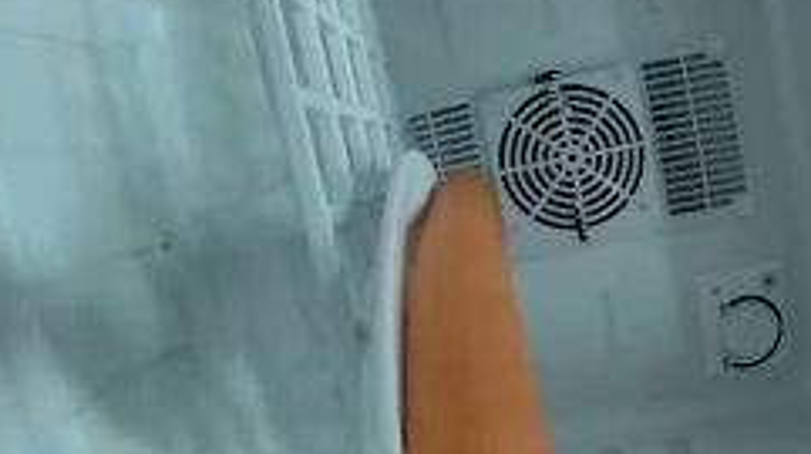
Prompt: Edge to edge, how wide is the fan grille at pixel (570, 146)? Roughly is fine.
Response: About 8 centimetres

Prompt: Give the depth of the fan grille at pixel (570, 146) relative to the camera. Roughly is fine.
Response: About 26 centimetres

